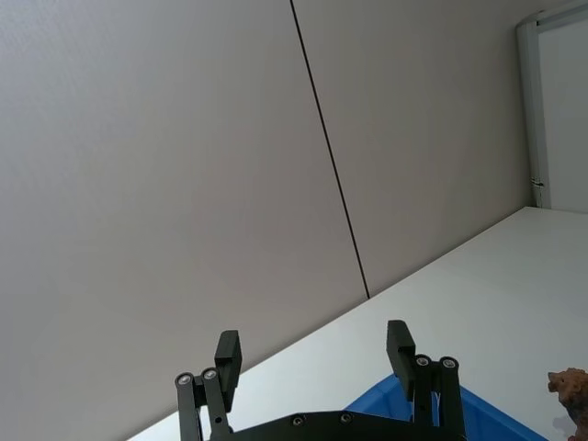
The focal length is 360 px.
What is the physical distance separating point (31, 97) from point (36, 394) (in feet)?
1.087

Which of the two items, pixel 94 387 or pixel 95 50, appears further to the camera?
pixel 94 387

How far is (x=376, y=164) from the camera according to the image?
569 millimetres

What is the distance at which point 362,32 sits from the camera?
0.526 meters

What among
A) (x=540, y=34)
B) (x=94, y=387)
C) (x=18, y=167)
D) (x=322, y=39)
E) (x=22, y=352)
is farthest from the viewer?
(x=540, y=34)

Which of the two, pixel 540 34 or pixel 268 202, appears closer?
pixel 268 202

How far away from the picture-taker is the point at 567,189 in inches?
26.13

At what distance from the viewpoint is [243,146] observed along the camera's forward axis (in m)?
0.474

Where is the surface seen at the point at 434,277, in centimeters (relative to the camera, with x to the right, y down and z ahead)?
(22.8, 10.4, 59.6)

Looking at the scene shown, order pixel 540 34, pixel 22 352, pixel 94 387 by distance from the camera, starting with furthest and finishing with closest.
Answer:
pixel 540 34, pixel 94 387, pixel 22 352

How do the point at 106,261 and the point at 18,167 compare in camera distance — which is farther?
the point at 106,261

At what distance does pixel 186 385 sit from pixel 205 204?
335 millimetres

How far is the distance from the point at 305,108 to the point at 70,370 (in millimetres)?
442

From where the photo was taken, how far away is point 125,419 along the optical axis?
459 millimetres

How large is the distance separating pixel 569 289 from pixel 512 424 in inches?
11.73

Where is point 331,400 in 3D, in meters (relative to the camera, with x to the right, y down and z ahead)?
(0.042, 0.217, 0.422)

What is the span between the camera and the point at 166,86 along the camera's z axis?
425 mm

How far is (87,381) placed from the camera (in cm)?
43.3

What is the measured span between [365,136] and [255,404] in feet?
1.322

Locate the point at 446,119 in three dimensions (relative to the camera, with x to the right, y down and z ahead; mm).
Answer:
(258, -163, 617)

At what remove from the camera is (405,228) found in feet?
2.016

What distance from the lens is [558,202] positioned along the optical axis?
27.00 inches

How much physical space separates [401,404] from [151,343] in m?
0.309
